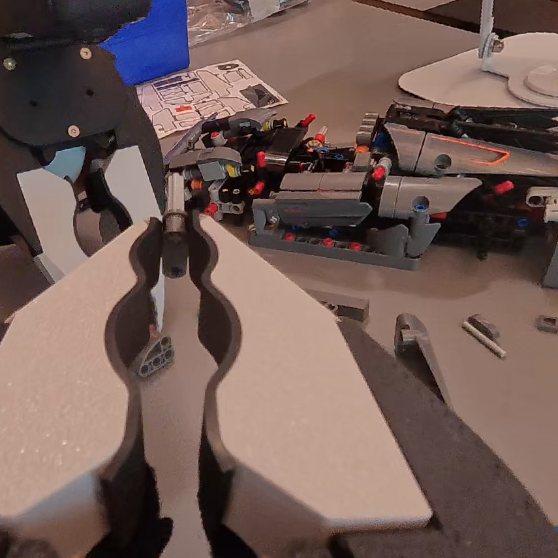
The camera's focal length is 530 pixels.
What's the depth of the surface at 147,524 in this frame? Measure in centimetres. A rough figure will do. The surface at 147,524 sits about 21 centimetres away.
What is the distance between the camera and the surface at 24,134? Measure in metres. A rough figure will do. About 0.23 metres from the camera.
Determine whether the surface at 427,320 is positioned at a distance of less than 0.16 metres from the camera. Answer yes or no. no
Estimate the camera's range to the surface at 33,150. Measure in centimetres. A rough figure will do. Somewhere near 24 centimetres.
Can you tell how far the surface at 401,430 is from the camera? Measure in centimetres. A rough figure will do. That's 8 centimetres.
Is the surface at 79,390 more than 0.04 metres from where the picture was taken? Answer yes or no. yes
